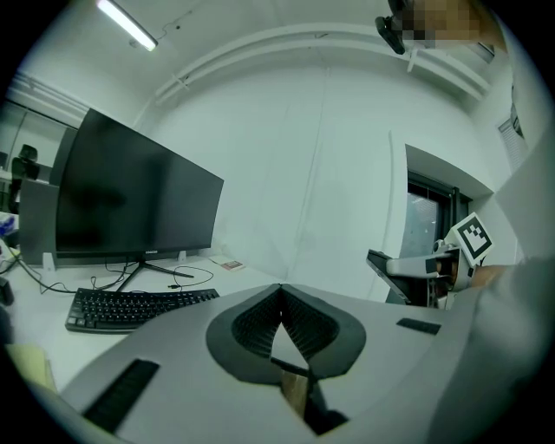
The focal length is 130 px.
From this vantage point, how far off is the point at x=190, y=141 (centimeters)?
Roughly 116 centimeters
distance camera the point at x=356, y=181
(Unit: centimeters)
Roughly 68 centimeters
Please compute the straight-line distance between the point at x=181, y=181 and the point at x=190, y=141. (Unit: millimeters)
Roughly 1235 millimeters
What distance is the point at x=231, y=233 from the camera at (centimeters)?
Roughly 86 centimeters
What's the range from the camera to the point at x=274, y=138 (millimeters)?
Roughly 869 millimeters
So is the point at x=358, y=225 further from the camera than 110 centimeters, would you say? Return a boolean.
False
